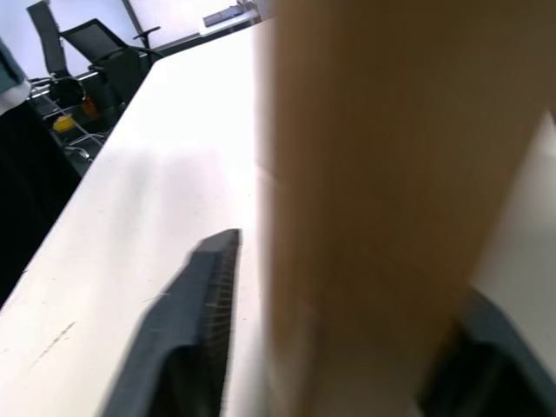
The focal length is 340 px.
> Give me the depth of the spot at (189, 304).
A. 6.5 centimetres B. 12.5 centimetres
A.
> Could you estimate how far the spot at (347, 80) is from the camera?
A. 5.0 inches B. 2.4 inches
B.
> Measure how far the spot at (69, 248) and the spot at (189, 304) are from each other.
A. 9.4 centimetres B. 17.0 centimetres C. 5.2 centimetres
B.
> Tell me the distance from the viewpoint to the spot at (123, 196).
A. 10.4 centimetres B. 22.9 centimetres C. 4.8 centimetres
B.
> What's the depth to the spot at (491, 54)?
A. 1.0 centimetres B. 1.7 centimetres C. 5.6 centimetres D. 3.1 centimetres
C.
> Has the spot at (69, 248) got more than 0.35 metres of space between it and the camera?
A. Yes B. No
B.
